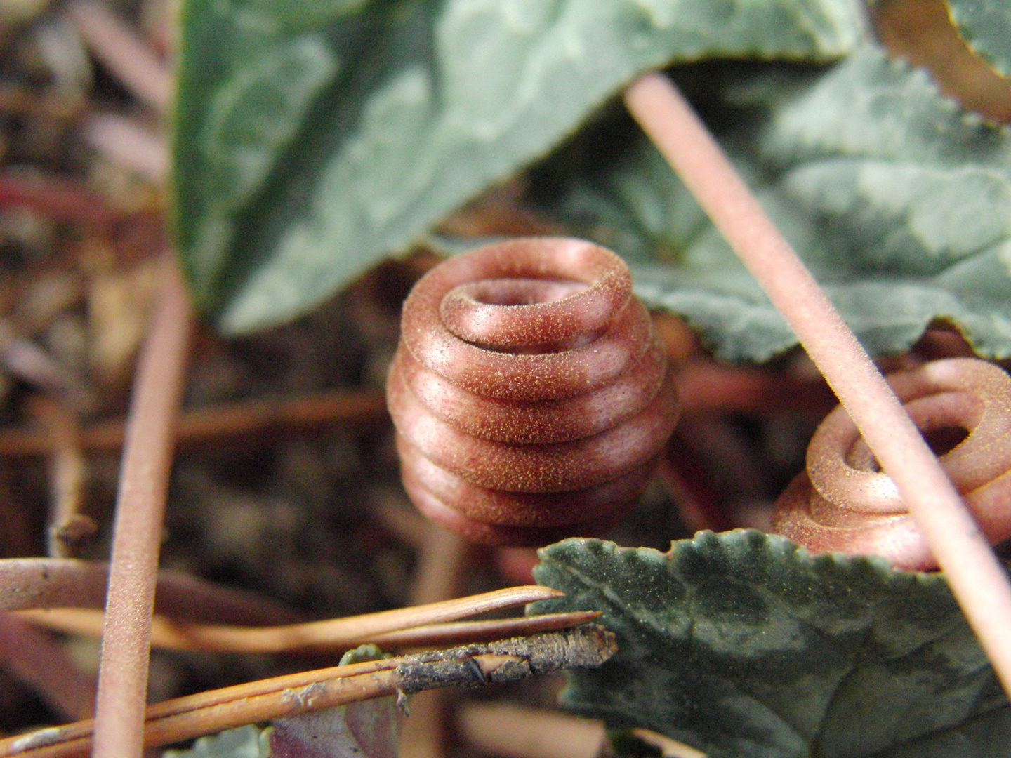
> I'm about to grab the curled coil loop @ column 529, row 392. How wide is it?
1.2 cm
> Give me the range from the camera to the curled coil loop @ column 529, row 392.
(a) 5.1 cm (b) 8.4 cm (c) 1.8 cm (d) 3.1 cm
(a)
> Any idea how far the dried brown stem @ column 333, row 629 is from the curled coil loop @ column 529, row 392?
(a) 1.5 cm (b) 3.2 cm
(a)
